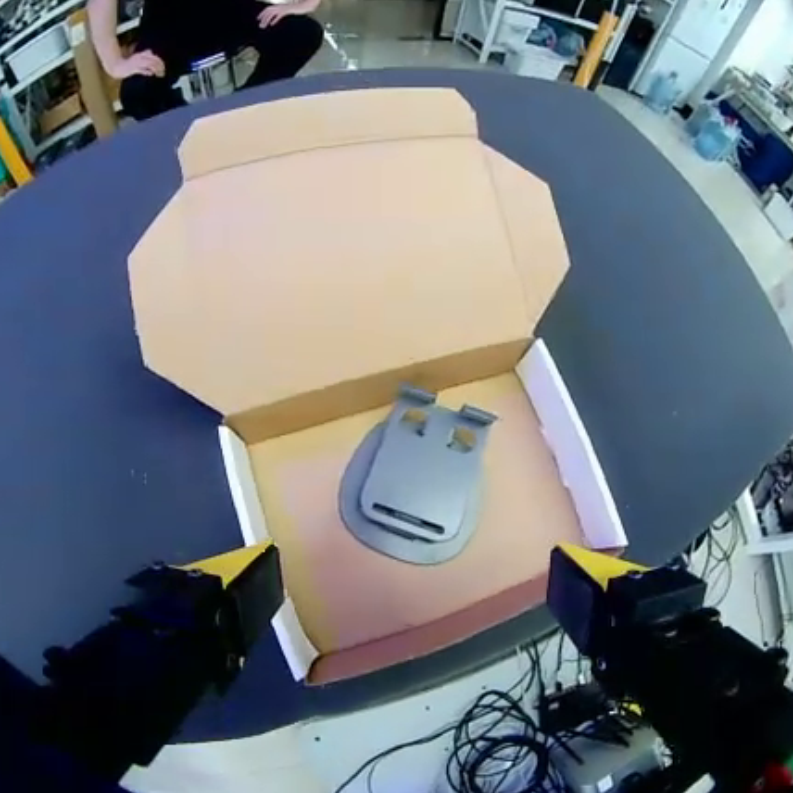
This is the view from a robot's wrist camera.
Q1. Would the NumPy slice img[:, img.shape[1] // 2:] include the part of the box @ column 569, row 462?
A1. yes

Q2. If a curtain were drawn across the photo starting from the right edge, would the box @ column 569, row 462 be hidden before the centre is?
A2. yes

